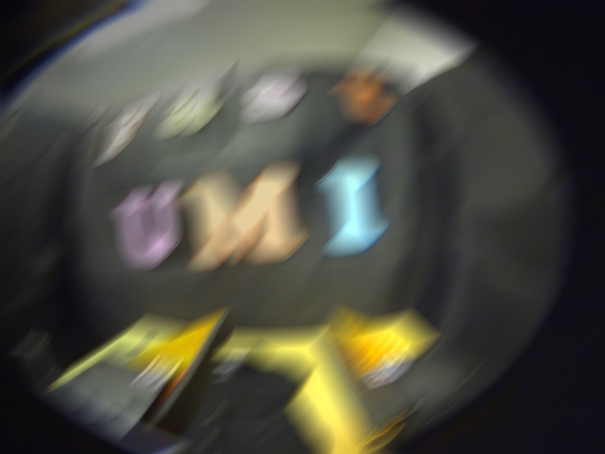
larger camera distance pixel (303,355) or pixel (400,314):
pixel (400,314)
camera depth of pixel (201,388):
2.6 in
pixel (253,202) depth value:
25.2 in
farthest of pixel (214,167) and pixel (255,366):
pixel (214,167)
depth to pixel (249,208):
25.1 in
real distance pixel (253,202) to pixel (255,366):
22.6 in
